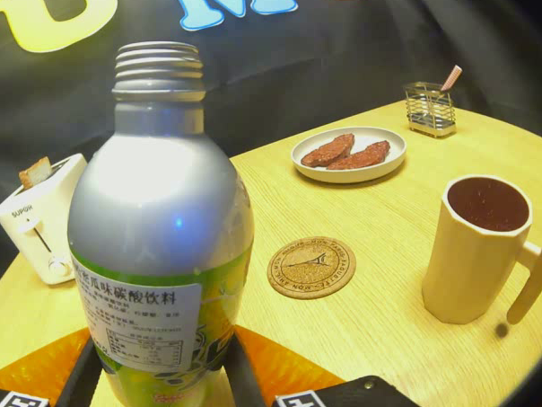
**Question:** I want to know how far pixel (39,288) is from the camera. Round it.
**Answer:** 31 cm.

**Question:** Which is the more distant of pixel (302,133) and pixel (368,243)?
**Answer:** Pixel (302,133).

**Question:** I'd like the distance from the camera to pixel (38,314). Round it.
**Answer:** 26 cm.

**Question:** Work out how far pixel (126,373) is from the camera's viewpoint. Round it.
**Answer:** 9 cm.

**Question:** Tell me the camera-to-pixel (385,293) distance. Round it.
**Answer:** 24 cm.

